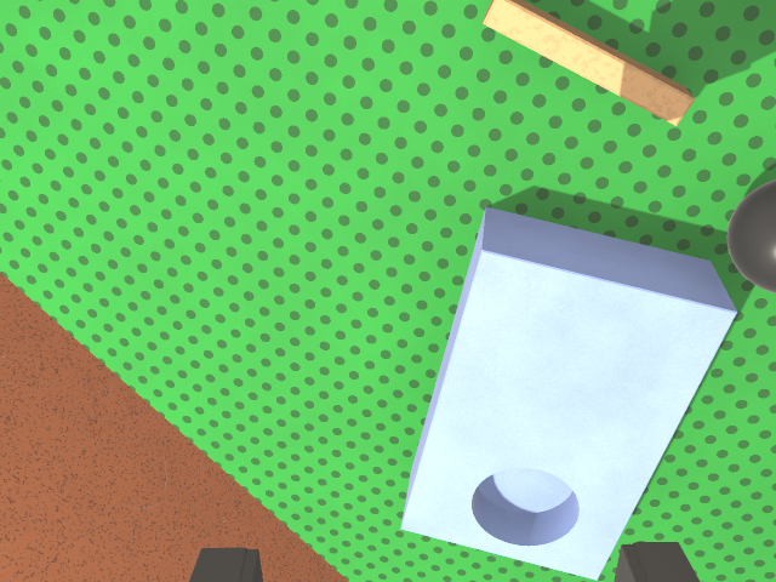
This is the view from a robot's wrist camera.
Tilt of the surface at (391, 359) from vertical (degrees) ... 90
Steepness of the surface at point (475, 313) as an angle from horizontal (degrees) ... 0
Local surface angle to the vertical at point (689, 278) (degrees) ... 0
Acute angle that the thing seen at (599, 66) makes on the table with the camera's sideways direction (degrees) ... 25
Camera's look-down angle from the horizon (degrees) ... 60
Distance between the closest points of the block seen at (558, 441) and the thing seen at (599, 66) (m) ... 0.05
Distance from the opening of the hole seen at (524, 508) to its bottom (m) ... 0.02
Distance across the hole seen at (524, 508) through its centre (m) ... 0.04
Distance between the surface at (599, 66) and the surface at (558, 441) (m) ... 0.14
